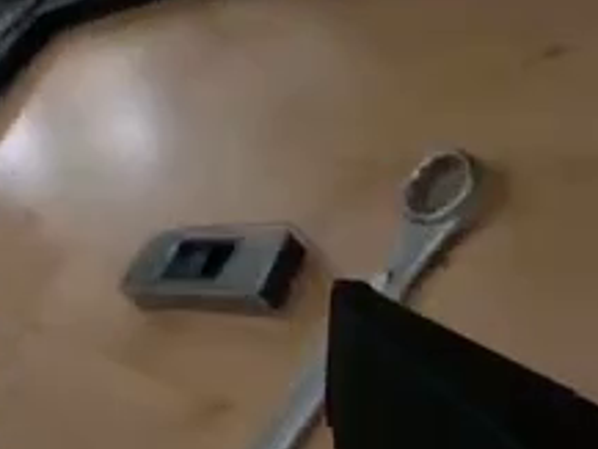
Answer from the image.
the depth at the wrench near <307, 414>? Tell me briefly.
Depth: 224 mm.
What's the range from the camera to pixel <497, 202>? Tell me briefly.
Approximately 237 mm.
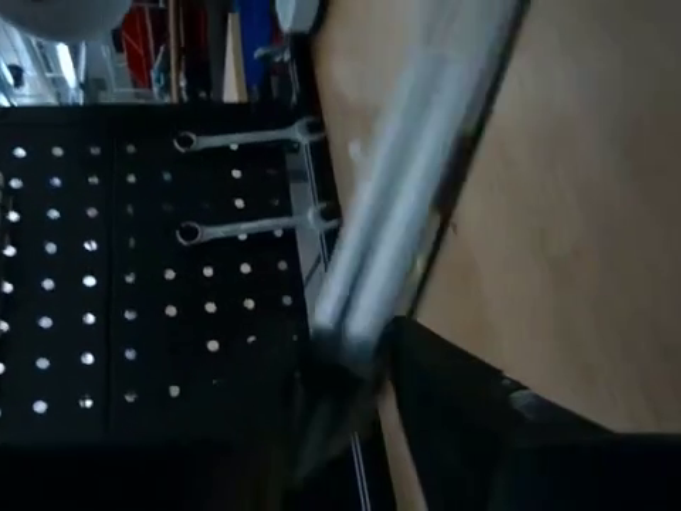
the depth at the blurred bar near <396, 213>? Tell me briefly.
Depth: 98 mm.
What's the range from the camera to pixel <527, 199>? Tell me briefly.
Approximately 189 mm.
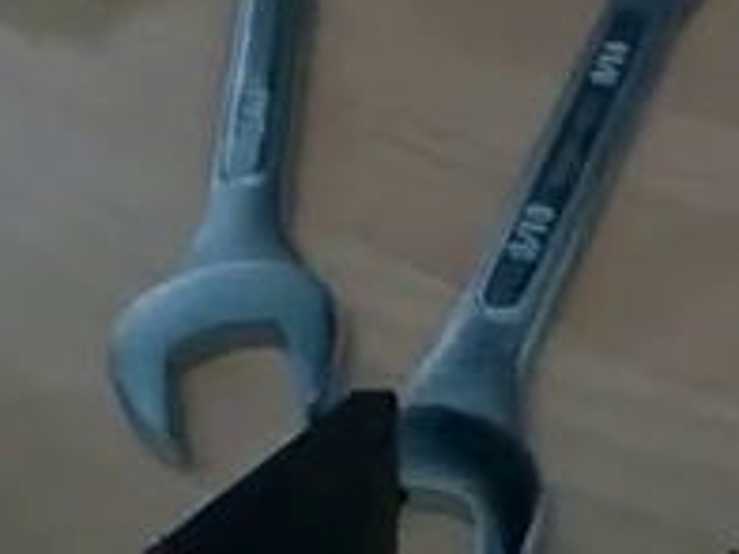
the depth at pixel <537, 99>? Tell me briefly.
Depth: 186 mm.
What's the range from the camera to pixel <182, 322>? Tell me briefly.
Approximately 163 mm.
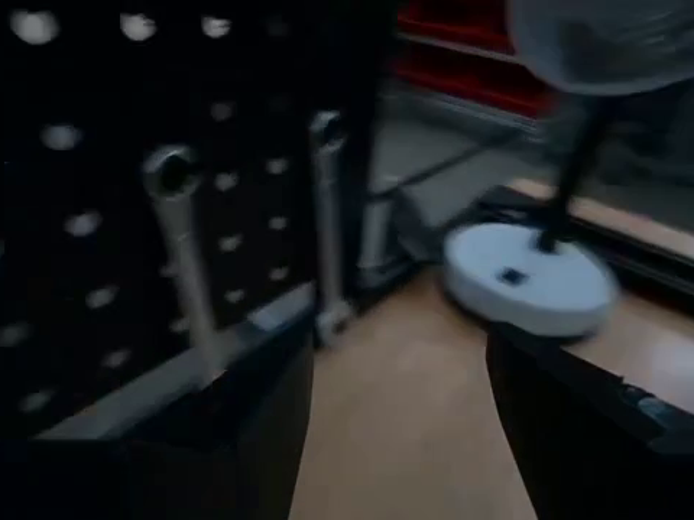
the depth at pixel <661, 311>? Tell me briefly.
Depth: 374 mm.
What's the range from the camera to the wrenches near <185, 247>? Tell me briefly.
Approximately 199 mm.
